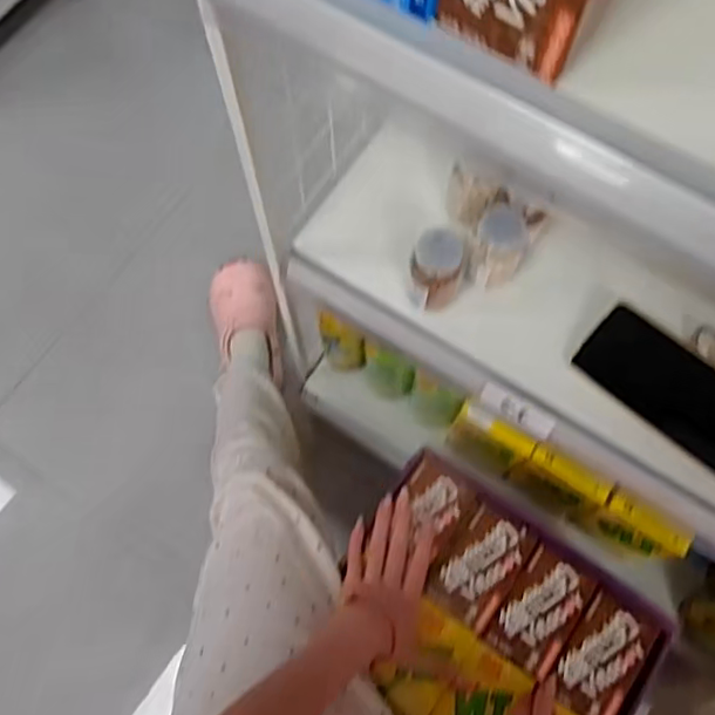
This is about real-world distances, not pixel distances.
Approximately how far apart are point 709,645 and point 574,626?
1.464 feet

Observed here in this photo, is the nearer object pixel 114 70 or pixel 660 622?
pixel 660 622

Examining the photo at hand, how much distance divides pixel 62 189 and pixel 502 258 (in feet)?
4.302

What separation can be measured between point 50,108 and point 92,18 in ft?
0.690

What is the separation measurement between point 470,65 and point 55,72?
1440 mm

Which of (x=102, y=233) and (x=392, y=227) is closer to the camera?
(x=392, y=227)

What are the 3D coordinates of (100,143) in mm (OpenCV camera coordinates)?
(-595, -496, 1605)

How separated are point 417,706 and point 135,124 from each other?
142.1cm

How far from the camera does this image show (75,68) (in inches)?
59.16

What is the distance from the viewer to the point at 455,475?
0.709m

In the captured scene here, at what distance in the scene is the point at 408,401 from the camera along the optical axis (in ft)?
3.385

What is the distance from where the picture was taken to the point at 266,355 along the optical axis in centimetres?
112.5

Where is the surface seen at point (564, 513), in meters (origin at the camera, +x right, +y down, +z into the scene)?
(0.289, 0.218, 0.978)

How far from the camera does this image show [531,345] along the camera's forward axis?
25.39 inches

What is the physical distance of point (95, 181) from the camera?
164.0 cm

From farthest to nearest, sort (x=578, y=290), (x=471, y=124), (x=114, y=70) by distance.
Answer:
1. (x=114, y=70)
2. (x=578, y=290)
3. (x=471, y=124)

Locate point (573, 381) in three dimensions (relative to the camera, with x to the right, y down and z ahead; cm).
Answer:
(19.6, 2.1, 63.2)

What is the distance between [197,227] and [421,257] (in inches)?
50.54

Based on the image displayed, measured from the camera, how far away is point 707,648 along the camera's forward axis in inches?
38.66

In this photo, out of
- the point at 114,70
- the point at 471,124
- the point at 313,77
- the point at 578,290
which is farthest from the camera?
the point at 114,70

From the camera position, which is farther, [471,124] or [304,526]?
[304,526]

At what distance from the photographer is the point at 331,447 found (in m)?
1.168

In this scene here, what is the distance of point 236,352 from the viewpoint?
3.631 feet
